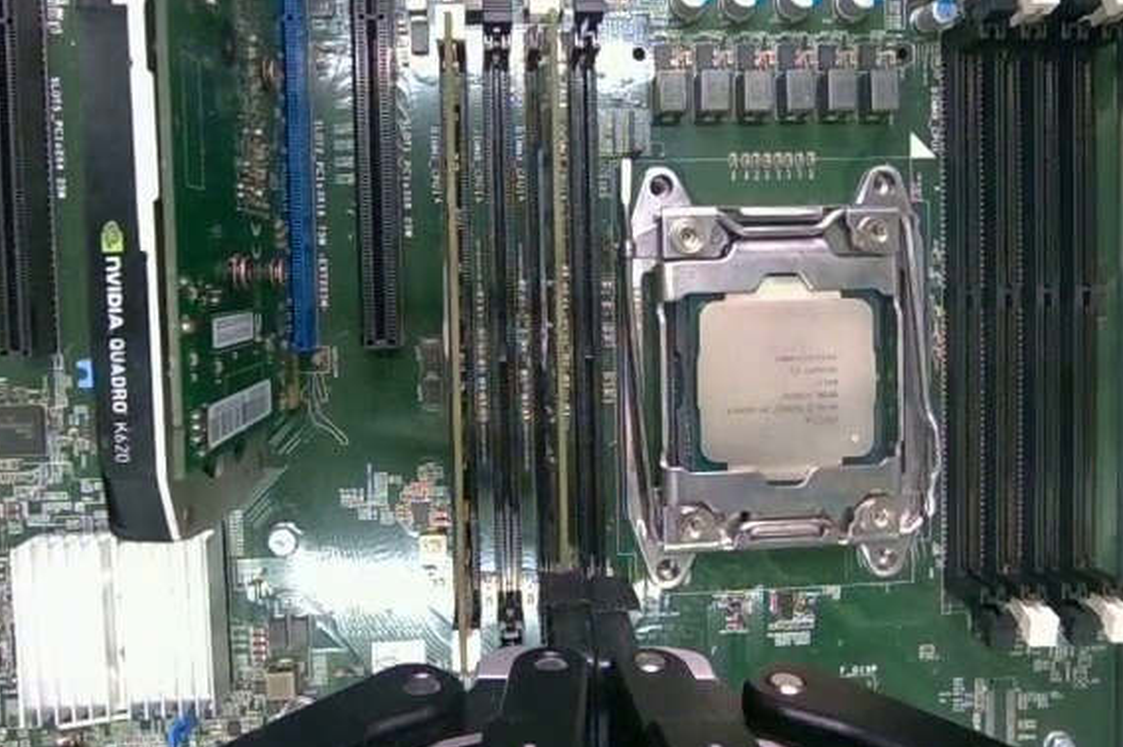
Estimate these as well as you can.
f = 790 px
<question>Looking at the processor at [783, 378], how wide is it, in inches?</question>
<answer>1.7 in.</answer>
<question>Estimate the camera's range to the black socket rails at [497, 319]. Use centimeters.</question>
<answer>18.8 cm.</answer>
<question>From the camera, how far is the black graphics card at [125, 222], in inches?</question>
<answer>4.6 in.</answer>
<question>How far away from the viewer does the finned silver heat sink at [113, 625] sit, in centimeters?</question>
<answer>17.7 cm.</answer>
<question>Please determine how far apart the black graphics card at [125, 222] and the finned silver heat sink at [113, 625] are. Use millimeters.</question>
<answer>110 mm.</answer>
